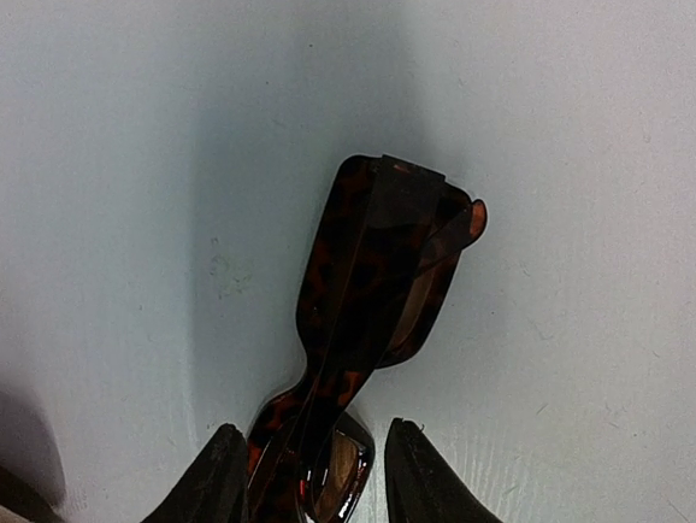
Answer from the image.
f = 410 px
With the gripper as reference, the folded sunglasses near (372, 307) sits to the right.
The along-axis distance from the fingertips to the folded sunglasses near (372, 307) works out to 27 mm.
